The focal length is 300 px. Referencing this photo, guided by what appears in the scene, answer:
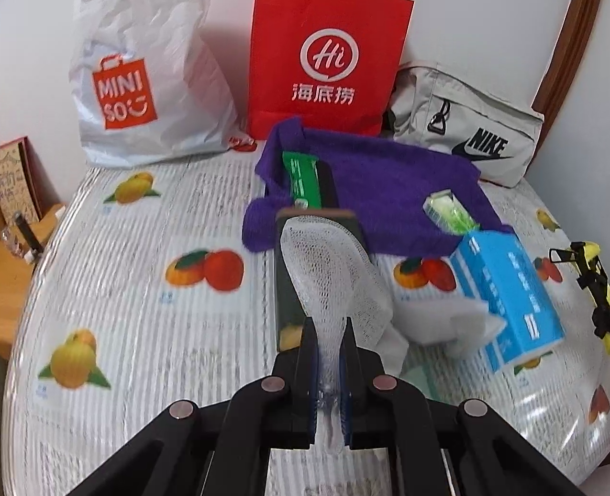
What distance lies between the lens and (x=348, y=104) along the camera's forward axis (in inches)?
16.73

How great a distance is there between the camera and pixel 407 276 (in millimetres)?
318

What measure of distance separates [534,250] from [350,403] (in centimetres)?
49.2

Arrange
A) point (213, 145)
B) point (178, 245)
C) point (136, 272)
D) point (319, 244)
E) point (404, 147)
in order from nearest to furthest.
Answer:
point (319, 244) → point (136, 272) → point (178, 245) → point (213, 145) → point (404, 147)

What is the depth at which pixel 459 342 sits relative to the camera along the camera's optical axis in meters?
0.231

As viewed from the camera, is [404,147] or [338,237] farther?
[404,147]

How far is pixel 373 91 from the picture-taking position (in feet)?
1.349

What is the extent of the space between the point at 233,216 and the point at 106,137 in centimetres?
22.9

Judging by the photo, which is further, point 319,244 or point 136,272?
point 136,272

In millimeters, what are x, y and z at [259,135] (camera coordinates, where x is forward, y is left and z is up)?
(458, 78, 185)

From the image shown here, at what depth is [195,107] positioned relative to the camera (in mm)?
334

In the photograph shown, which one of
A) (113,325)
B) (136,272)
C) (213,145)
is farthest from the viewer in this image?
(213,145)

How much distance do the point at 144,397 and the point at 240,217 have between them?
0.224 metres

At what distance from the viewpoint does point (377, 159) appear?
456 millimetres

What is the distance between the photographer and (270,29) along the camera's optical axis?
32.1cm

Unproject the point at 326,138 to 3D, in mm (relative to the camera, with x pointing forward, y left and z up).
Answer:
(435, -31, 171)

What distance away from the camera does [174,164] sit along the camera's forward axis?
39.6cm

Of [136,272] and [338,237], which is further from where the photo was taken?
[136,272]

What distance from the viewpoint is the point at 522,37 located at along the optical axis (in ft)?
1.325

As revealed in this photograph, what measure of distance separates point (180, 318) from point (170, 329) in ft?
0.050

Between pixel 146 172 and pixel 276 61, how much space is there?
247 millimetres

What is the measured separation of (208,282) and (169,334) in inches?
2.63

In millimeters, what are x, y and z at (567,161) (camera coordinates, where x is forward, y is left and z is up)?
(502, -667, 229)
